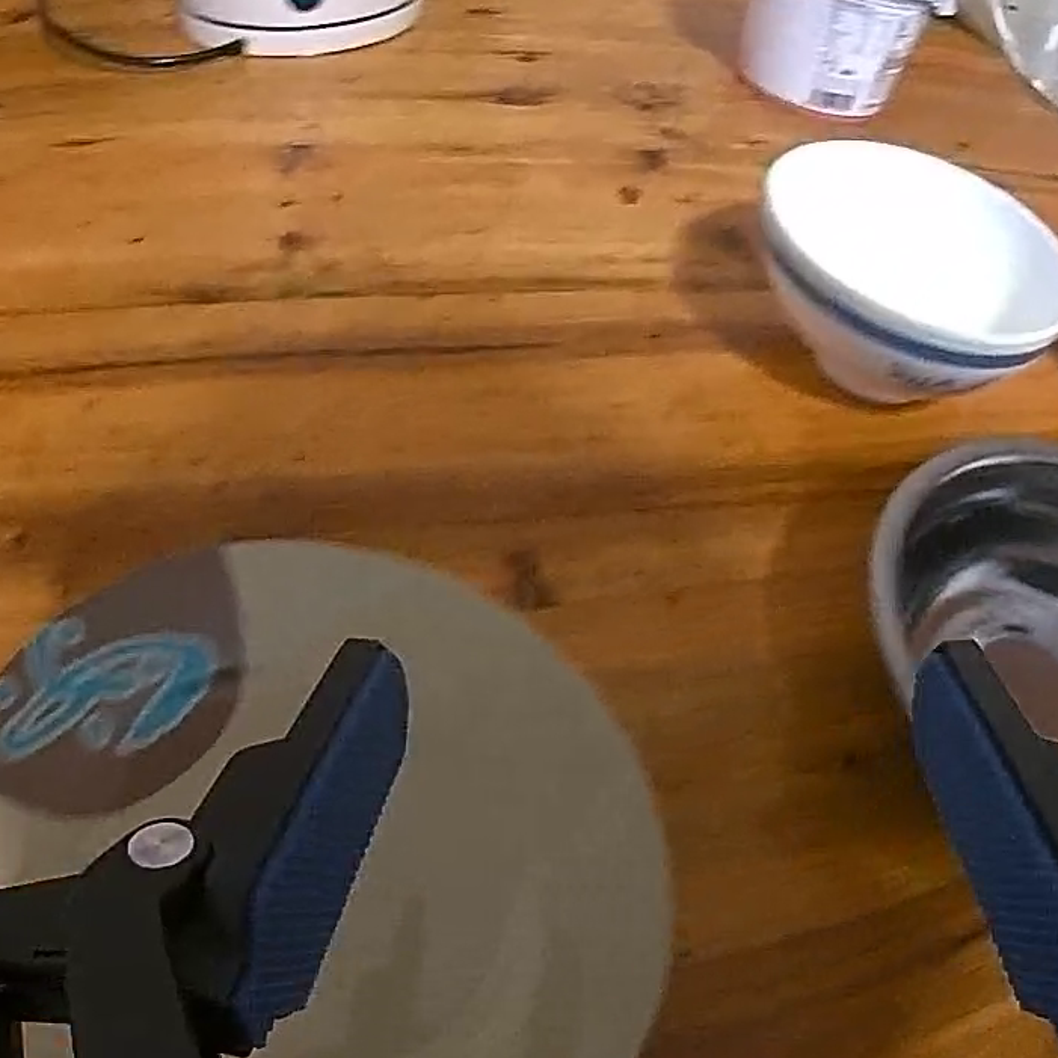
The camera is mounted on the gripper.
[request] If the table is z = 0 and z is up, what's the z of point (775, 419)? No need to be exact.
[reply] roughly 0 inches
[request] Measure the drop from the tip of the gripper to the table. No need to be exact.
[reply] roughly 4 inches
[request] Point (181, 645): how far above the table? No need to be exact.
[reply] roughly 1 inch
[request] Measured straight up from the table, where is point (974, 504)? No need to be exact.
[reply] roughly 1 inch
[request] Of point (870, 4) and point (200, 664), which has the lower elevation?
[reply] point (200, 664)
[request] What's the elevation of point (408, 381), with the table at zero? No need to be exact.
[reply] roughly 0 inches
